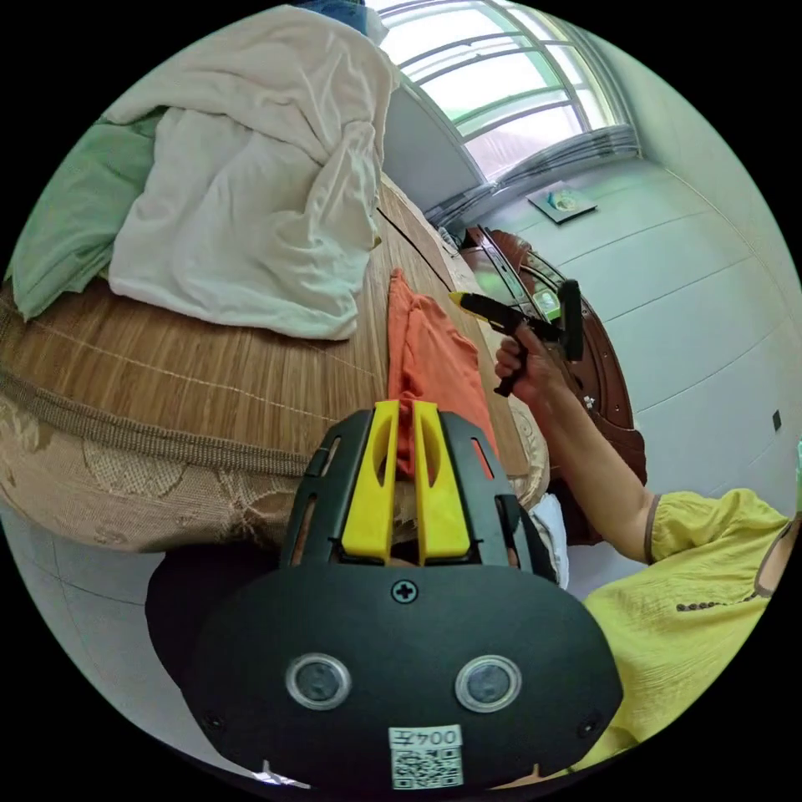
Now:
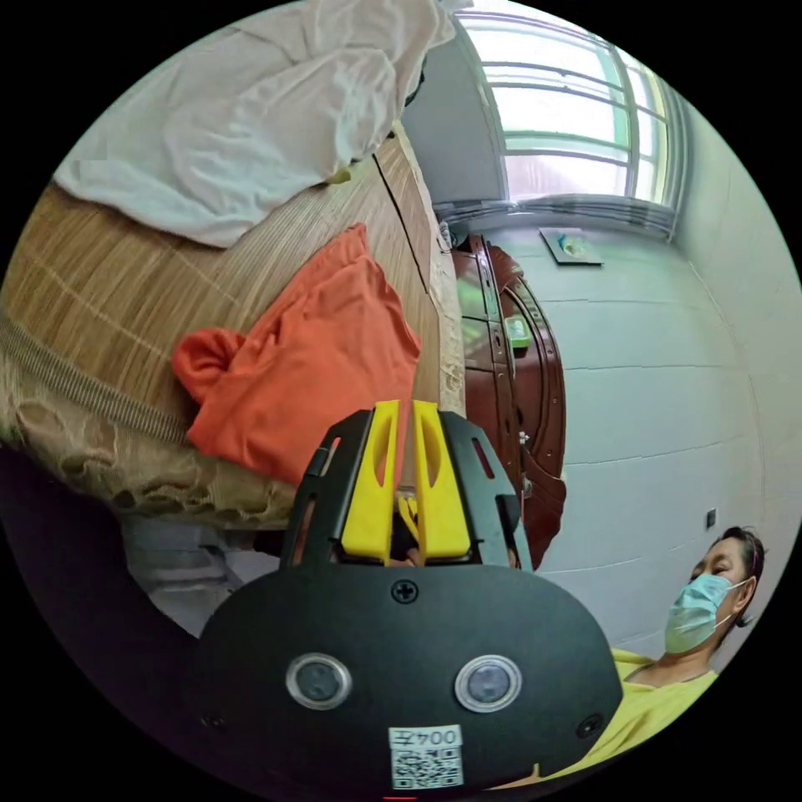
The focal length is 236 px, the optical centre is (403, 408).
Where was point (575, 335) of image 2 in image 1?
[600, 286]
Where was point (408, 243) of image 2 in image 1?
[428, 264]
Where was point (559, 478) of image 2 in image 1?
[633, 429]
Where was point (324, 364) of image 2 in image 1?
[436, 396]
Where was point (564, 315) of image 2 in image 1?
[583, 271]
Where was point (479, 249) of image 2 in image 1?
[482, 239]
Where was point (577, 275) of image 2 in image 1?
[579, 226]
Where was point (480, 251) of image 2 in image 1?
[484, 240]
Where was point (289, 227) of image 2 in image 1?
[367, 302]
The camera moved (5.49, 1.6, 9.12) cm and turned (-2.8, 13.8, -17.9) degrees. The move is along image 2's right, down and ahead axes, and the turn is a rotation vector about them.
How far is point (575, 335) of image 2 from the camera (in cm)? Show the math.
In image 1: (600, 286)
Lens distortion: too large to triangulate
Depth by eye ≈ 126.2 cm
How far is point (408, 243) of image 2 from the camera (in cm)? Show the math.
In image 1: (428, 264)
Lens distortion: too large to triangulate
Depth by eye ≈ 64.9 cm
